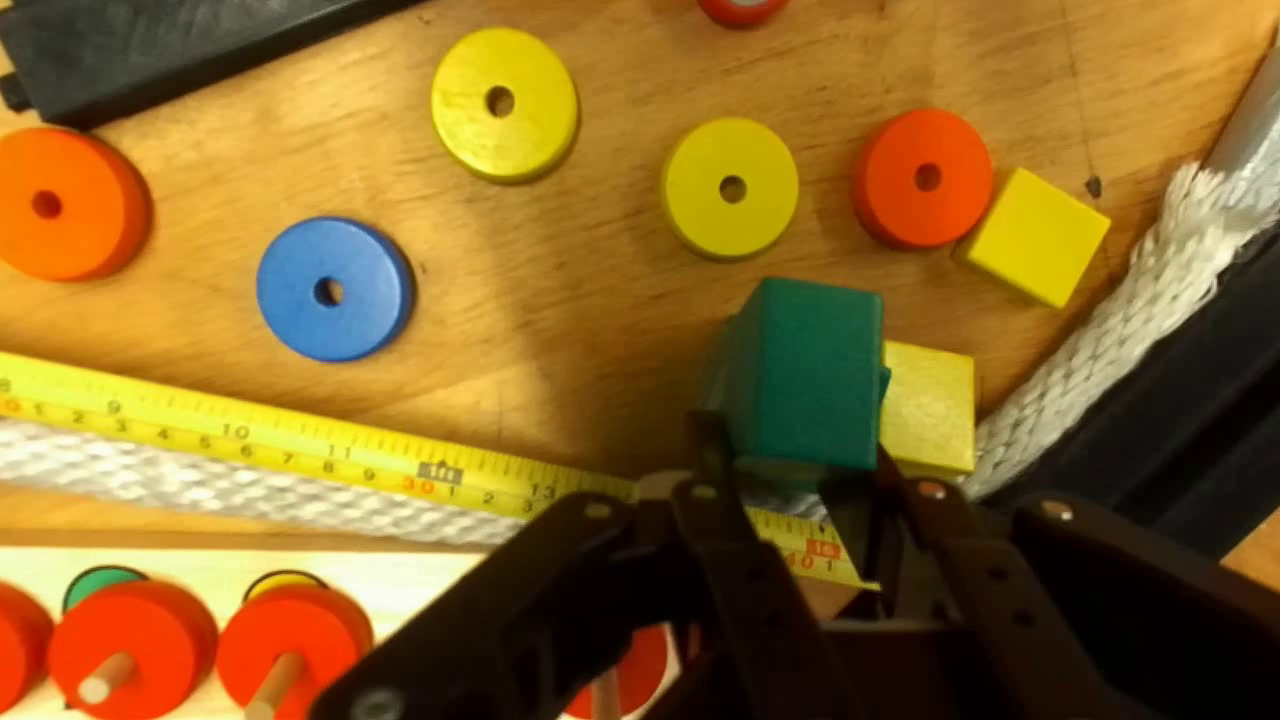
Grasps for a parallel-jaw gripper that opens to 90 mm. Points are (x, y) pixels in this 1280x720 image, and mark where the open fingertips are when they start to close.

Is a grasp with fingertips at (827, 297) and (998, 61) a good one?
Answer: Yes

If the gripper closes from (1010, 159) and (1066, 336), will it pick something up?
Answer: No

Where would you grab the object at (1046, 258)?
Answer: [[906, 303], [1019, 126]]

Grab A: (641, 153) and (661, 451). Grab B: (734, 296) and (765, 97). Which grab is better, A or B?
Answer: B

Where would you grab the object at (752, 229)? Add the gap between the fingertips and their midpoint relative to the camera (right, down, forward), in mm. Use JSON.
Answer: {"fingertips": [[692, 84], [753, 295]], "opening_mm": 59, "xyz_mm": [22, -46, 199]}

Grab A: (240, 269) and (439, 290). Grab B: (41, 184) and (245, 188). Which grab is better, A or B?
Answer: A

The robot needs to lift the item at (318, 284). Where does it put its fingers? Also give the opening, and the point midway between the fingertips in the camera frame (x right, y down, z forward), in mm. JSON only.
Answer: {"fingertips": [[235, 259], [442, 326]], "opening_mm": 56, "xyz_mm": [-81, -19, 196]}

